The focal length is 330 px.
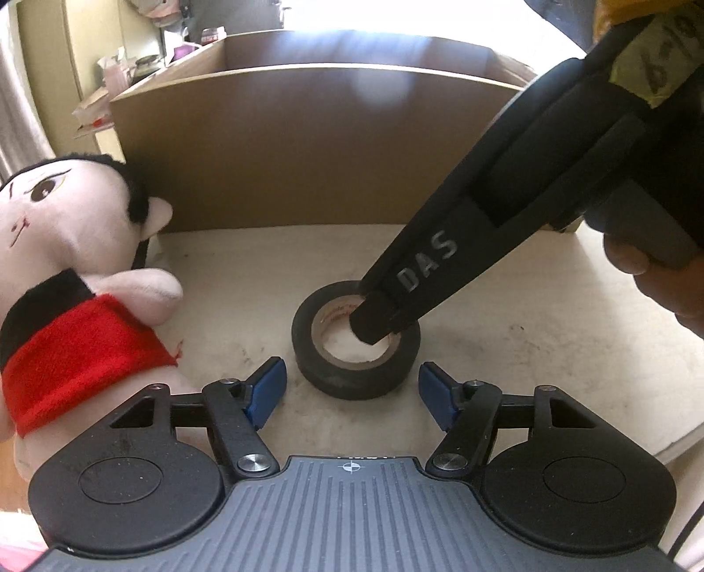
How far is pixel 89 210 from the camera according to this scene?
115mm

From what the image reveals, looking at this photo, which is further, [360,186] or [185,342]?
[360,186]

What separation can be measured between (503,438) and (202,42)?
3.373ft

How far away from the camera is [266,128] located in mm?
171

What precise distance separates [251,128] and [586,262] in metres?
0.266

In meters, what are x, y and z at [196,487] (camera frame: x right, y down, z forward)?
(-0.030, 0.038, 0.049)

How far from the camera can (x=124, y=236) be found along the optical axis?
0.134 meters

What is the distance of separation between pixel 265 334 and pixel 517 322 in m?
0.147

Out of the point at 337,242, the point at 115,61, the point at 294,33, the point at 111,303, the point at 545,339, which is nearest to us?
the point at 111,303

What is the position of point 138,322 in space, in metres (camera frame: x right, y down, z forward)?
(-0.088, 0.015, 0.115)

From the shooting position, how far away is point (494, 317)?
0.184 meters

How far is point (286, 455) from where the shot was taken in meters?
0.132

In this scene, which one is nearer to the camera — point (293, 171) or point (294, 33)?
point (293, 171)

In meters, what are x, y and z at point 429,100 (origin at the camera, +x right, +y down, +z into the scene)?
(0.044, -0.105, 0.163)

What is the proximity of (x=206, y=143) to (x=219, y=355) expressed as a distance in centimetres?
12.5

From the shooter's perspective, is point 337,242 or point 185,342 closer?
point 185,342

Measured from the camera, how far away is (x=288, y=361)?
0.533ft

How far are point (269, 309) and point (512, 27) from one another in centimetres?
171.5

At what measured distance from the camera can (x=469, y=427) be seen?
0.076 m

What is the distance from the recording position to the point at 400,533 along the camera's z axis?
0.140 feet

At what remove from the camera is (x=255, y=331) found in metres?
0.173

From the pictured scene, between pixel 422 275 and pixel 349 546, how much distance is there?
0.083 metres

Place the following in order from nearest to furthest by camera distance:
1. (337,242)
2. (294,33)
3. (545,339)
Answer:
(545,339), (337,242), (294,33)
